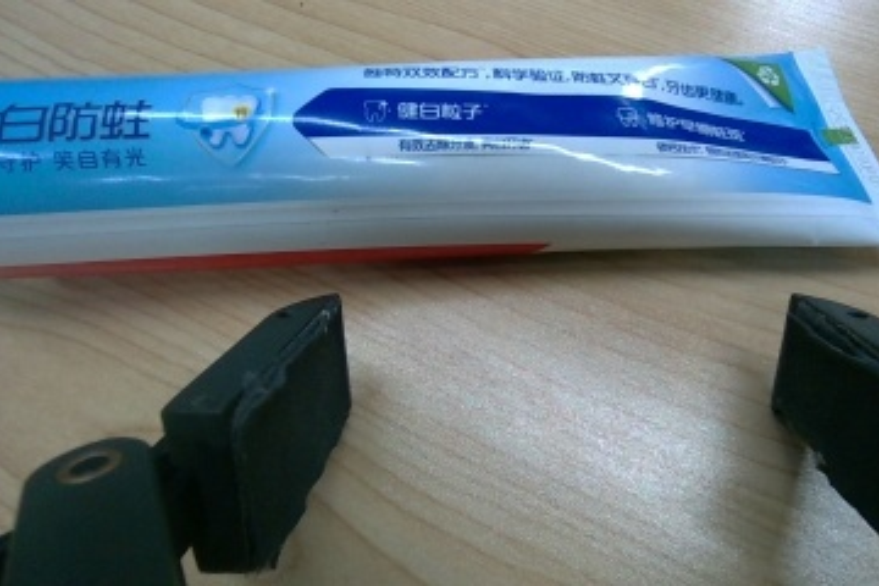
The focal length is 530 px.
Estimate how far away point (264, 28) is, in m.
0.16
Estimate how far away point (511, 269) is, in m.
0.12
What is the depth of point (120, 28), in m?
0.16
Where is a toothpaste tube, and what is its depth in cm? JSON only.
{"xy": [484, 157], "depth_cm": 9.9}
